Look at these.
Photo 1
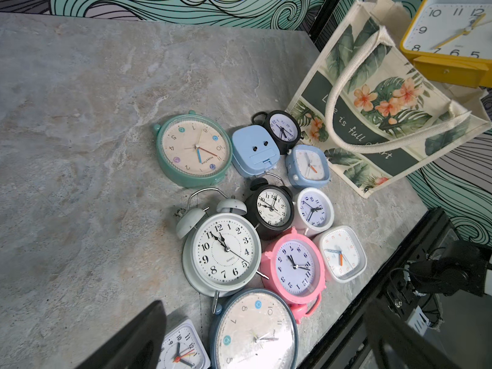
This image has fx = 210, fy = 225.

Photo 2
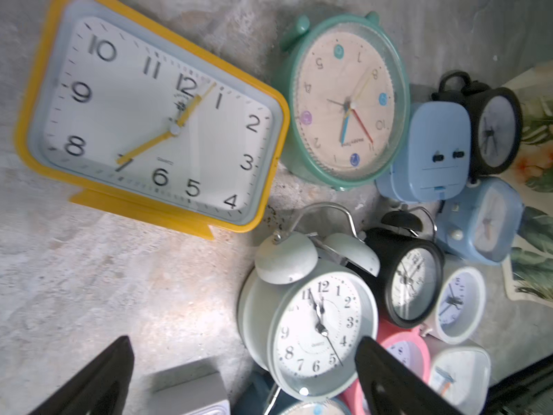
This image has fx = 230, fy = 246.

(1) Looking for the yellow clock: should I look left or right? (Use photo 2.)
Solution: Left
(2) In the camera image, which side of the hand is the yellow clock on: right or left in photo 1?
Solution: Right
